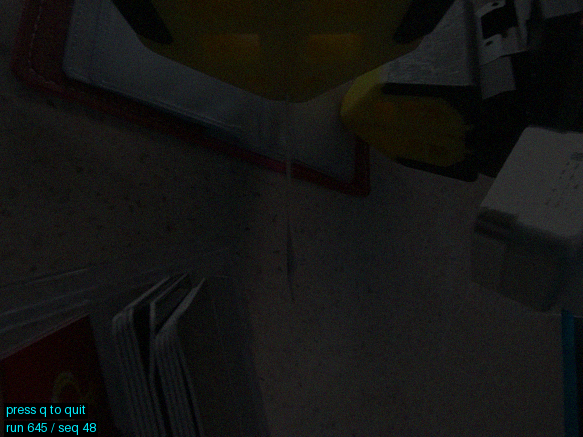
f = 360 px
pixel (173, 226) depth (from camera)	125 millimetres.
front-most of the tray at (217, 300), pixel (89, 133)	Pixel (89, 133).
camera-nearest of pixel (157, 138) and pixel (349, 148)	Pixel (157, 138).
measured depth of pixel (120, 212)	113 millimetres.
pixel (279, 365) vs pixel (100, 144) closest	Pixel (100, 144).
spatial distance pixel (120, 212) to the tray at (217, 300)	47 millimetres.
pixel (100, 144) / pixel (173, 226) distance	35 millimetres.
